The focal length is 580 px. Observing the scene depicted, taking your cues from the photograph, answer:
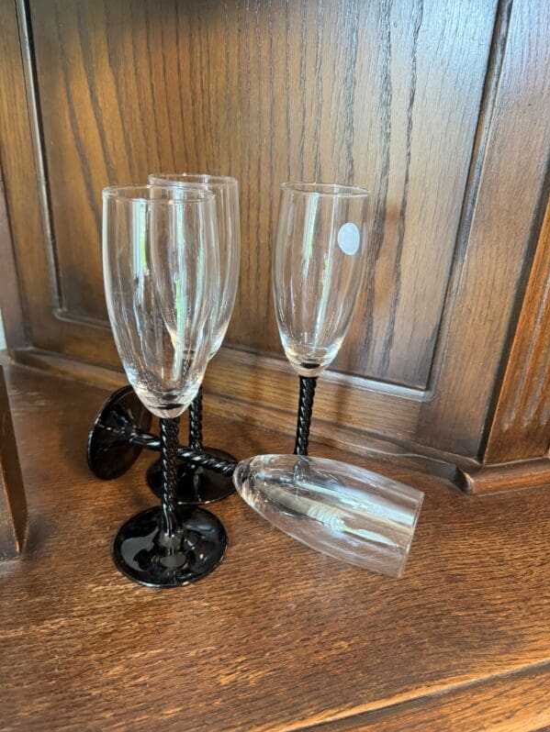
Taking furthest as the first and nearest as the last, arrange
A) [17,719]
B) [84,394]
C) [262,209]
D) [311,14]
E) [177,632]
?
1. [84,394]
2. [262,209]
3. [311,14]
4. [177,632]
5. [17,719]

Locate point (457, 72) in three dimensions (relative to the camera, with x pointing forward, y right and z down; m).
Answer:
(0.45, 0.14, -0.23)

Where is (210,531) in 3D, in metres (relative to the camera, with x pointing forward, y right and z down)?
(0.48, -0.05, 0.14)

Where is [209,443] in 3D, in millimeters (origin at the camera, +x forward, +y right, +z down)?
(609, -69, 82)

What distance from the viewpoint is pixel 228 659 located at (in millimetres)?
371

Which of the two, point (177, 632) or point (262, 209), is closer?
point (177, 632)

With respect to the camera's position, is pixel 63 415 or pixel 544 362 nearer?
pixel 544 362

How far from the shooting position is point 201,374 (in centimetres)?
41

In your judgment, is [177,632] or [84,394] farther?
[84,394]

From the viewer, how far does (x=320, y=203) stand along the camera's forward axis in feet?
1.43

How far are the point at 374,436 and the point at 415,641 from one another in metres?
0.23

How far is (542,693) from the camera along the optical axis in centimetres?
36

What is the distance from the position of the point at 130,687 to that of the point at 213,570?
0.11 meters

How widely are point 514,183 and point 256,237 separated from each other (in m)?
0.24

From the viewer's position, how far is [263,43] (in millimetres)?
498

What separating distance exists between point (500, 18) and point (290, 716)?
488mm

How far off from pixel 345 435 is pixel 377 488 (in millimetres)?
165

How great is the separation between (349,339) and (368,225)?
5.4 inches

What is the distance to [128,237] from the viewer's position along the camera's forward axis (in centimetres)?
34

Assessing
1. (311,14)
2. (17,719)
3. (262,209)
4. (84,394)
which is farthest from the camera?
(84,394)

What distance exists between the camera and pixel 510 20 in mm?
411

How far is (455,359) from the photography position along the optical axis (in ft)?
1.72

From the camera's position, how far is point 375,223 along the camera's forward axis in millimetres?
517
